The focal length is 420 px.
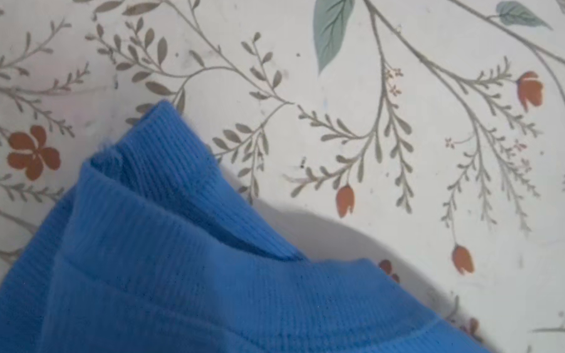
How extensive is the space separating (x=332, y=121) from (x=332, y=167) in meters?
0.01

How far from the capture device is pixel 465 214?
191 millimetres

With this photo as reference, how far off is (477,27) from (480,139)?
41mm

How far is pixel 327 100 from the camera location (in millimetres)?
157

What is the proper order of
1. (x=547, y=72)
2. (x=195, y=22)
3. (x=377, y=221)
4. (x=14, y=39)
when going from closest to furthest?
1. (x=14, y=39)
2. (x=195, y=22)
3. (x=377, y=221)
4. (x=547, y=72)

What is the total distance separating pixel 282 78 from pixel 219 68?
0.02 meters

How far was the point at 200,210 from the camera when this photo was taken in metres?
0.12

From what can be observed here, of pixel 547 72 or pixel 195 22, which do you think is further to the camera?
pixel 547 72

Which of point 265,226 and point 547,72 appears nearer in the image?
point 265,226

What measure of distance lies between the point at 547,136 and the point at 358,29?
3.74 inches

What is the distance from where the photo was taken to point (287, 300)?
0.433 feet

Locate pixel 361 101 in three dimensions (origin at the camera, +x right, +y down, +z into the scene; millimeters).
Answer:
(25, -25, 165)

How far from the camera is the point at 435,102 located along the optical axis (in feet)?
0.60

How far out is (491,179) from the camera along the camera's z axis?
0.652 ft

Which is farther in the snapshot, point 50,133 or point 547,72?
point 547,72

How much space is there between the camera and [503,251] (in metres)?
0.20

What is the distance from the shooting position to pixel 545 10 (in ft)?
0.71

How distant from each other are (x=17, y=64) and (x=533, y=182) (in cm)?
19.8

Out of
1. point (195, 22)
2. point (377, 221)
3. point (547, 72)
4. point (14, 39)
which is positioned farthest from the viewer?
point (547, 72)

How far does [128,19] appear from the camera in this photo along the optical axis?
0.12 metres

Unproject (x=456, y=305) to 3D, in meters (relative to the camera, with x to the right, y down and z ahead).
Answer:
(0.057, 0.043, 0.188)

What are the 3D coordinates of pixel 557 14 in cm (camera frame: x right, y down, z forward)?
(10.5, -6.3, 22.2)

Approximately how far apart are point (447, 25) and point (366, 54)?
0.130 feet
